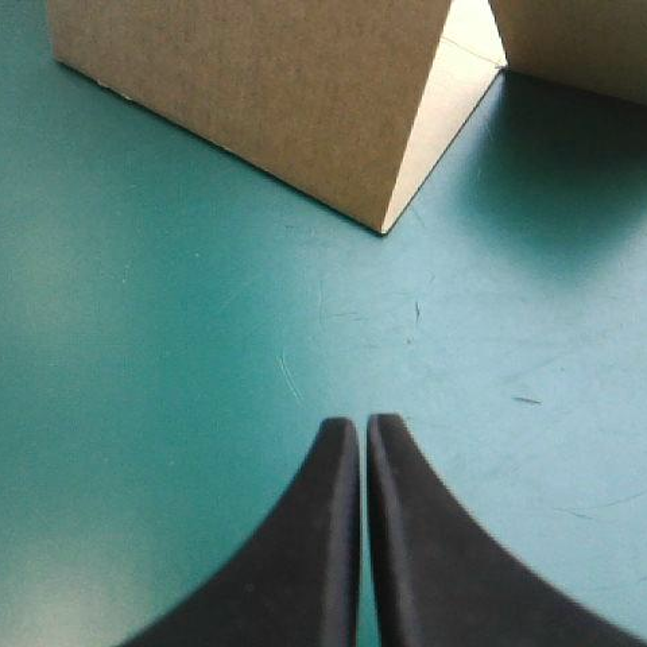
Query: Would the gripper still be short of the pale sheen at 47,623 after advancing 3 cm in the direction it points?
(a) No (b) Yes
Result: (b) Yes
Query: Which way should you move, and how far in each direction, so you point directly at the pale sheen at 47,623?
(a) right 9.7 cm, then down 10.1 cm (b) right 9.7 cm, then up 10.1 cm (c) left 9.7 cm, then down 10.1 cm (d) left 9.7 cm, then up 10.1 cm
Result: (c) left 9.7 cm, then down 10.1 cm
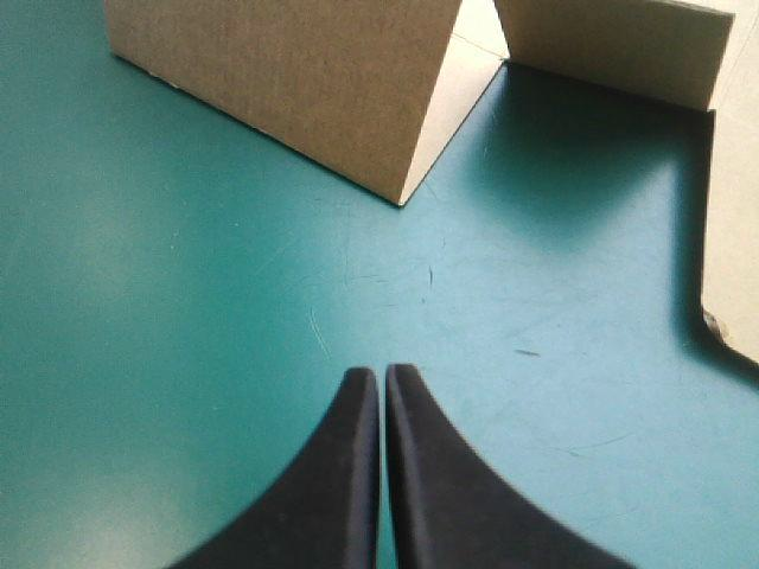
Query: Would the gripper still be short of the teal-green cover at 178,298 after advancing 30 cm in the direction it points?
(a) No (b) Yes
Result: (a) No
